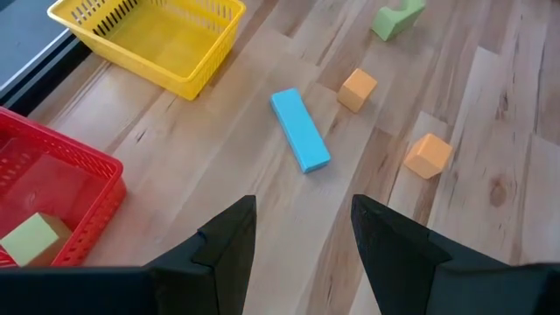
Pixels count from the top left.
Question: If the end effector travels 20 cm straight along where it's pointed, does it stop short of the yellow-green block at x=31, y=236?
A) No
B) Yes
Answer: A)

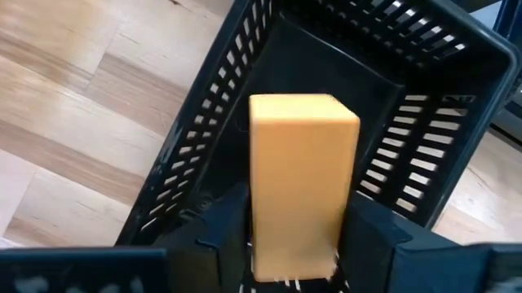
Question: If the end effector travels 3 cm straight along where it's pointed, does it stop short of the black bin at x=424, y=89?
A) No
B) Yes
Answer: B)

